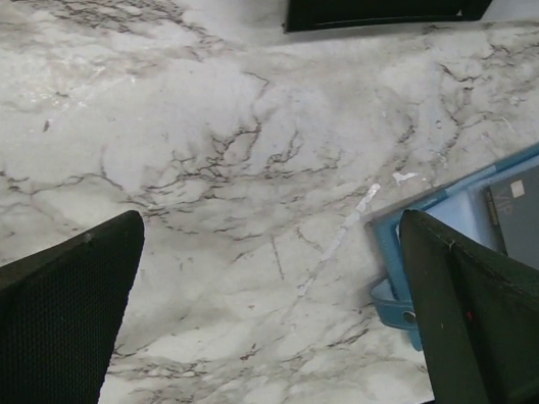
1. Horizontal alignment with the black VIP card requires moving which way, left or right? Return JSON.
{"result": "right"}
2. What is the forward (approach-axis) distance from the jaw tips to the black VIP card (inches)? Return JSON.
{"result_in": 3.8}
